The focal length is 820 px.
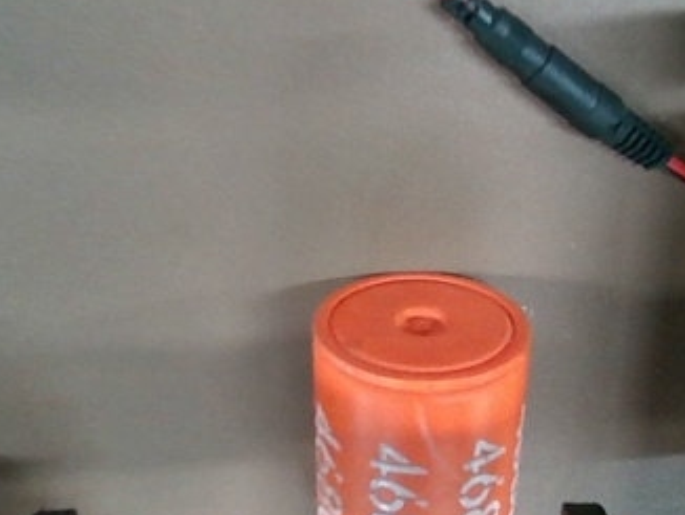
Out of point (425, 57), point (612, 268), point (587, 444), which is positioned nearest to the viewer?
point (425, 57)

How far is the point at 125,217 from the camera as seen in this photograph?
0.604 feet

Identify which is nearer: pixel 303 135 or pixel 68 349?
pixel 303 135

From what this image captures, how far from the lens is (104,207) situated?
0.183 metres

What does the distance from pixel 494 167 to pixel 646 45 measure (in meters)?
0.041

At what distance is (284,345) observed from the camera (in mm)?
200

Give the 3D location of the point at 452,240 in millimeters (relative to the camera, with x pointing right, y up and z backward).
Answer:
(26, 4, -189)

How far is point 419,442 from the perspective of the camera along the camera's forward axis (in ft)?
0.527

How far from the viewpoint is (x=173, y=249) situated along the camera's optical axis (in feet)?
0.617

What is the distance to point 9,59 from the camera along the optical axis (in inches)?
6.62

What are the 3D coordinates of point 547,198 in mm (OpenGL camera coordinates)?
(47, 14, -185)

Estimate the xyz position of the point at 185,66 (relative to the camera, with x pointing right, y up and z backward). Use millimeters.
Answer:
(-33, 40, -170)

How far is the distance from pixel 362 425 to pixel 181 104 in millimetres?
77

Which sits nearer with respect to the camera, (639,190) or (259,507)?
(639,190)

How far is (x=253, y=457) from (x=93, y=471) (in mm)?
41

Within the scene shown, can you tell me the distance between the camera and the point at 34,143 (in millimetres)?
176

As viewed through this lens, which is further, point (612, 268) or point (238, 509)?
point (238, 509)

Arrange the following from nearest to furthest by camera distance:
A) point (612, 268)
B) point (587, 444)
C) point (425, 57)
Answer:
point (425, 57) → point (612, 268) → point (587, 444)

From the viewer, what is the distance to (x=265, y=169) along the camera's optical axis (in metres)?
0.180

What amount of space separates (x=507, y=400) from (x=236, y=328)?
0.069 m

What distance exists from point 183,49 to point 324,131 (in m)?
0.034

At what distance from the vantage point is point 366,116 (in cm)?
17.5

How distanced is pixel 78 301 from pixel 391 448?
8.2cm
